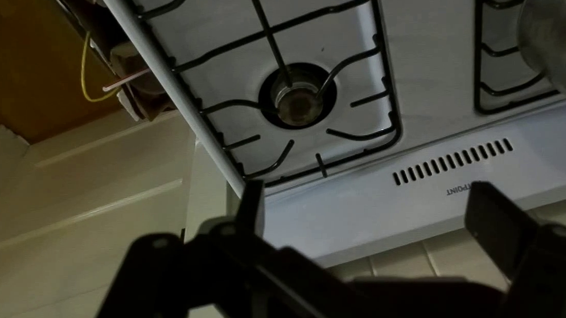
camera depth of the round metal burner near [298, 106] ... 0.454 metres
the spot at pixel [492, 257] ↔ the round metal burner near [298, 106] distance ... 0.336 metres
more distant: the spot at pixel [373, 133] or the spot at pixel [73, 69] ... the spot at pixel [73, 69]
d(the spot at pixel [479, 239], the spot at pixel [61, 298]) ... 0.981 metres
